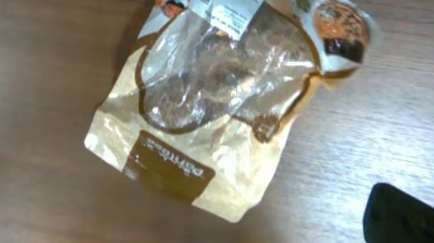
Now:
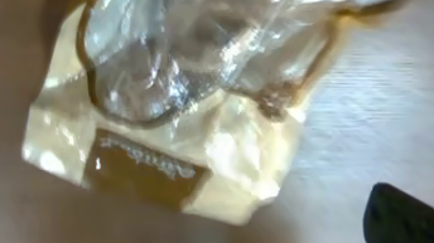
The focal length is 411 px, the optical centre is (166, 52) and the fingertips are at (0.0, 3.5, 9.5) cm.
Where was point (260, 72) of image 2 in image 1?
[255, 106]
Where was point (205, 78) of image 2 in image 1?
[217, 105]
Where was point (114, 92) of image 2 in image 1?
[156, 107]
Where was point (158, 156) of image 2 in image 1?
[180, 156]
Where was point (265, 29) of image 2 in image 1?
[260, 78]
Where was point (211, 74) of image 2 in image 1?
[221, 103]
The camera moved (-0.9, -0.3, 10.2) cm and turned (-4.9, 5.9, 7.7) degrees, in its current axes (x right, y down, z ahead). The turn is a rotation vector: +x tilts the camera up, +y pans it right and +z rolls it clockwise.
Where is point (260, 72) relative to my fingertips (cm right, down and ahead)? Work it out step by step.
Same point in image 1: (255, 106)
Lens distortion: small
With the camera's turn undone = (255, 106) rotated by (4.9, -5.9, -7.7) degrees = (215, 61)
Disparity in x = 215 − 260 = -45 px
Pixels from centre = 215 − 166 = 49 px
Depth = (focal length × move right − pixels from centre × move ahead) ÷ disparity = (411 × (-0.9) − 49 × 10.2) ÷ (-45) = (-369.9 − 499.8) ÷ (-45) = -869.7 ÷ (-45) = 19.3 cm
Right of the camera = (x − centre x) × depth ÷ focal length = (260 − 166) × 19.3 ÷ 411 = 4.4 cm
Down from the camera = (y − centre y) × depth ÷ focal length = (72 − 52) × 19.3 ÷ 411 = 0.9 cm
From the fingertips = (right, down, depth) − fingertips = (4.4, 0.9, 19.3) − (0.0, 3.5, 9.5) = (4.4, -2.6, 9.8) cm
Between the fingers? no
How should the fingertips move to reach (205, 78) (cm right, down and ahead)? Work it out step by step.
Same point in image 1: (217, 105)
Lens distortion: small
With the camera's turn undone = (217, 105) rotated by (4.9, -5.9, -7.7) degrees = (179, 65)
Disparity in x = 179 − 205 = -26 px
Pixels from centre = 179 − 166 = 13 px
Depth = (focal length × move right − pixels from centre × move ahead) ÷ disparity = (411 × (-0.9) − 13 × 10.2) ÷ (-26) = (-369.9 − 132.6) ÷ (-26) = -502.5 ÷ (-26) = 19.3 cm
Right of the camera = (x − centre x) × depth ÷ focal length = (205 − 166) × 19.3 ÷ 411 = 1.8 cm
Down from the camera = (y − centre y) × depth ÷ focal length = (78 − 52) × 19.3 ÷ 411 = 1.2 cm
From the fingertips = (right, down, depth) − fingertips = (1.8, 1.2, 19.3) − (0.0, 3.5, 9.5) = (1.8, -2.3, 9.8) cm
Between the fingers? no
